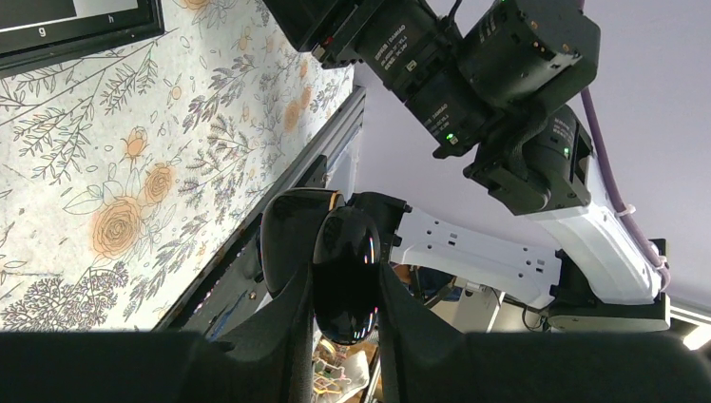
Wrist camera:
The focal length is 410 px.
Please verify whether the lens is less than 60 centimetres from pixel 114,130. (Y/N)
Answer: Y
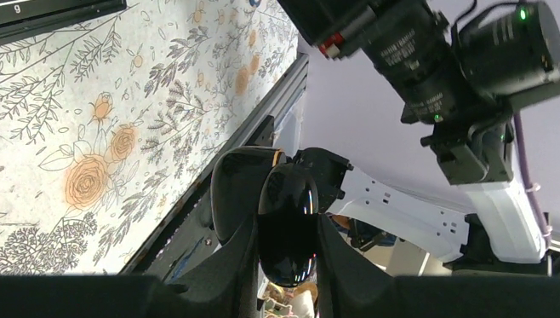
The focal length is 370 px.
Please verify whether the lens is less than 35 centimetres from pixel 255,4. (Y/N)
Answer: N
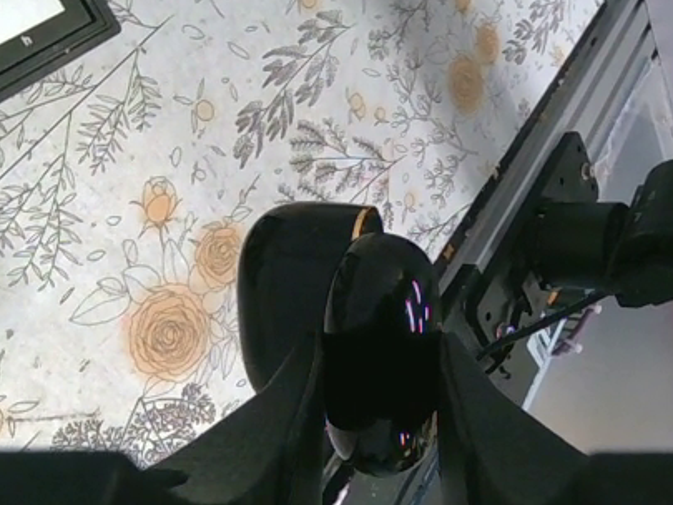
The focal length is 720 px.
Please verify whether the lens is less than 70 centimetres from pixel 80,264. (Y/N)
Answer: Y
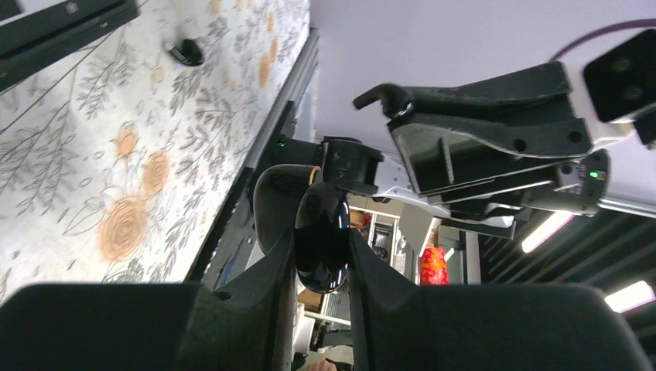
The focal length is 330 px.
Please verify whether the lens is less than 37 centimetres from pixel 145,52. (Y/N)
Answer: Y
